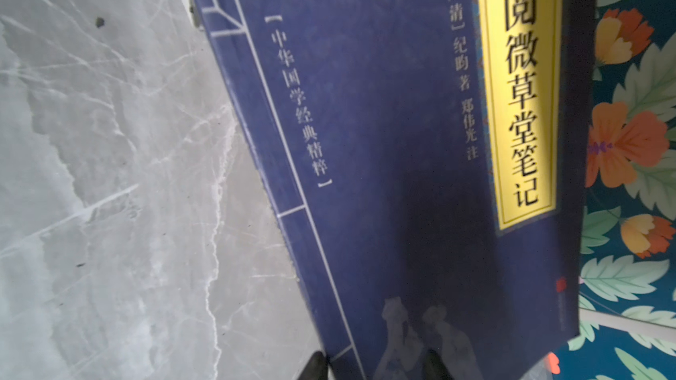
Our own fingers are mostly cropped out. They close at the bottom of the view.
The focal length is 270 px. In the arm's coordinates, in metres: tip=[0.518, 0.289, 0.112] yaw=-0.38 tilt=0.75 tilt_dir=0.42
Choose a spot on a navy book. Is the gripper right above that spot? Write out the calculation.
Navy book: at (410, 90)
Spot straight below the gripper: (364, 359)
Offset right in the picture: about 0.008 m
Offset up in the picture: about 0.088 m
Picture right, in the arm's axes = (cos(yaw), sin(yaw)) = (cos(-0.38), sin(-0.38)) = (0.929, -0.371)
Picture up, in the arm's axes = (-sin(yaw), cos(yaw)) = (0.371, 0.929)
Move = offset right * picture right + offset up * picture up = 0.008 * (0.929, -0.371) + 0.088 * (0.371, 0.929) = (0.040, 0.079) m
Target = tip + move = (0.518, 0.289) + (0.040, 0.079) = (0.558, 0.368) m
Distance to move = sqrt(0.040^2 + 0.079^2) = 0.089 m
Lined up (within 0.02 m)? 0.089 >= 0.02, so no
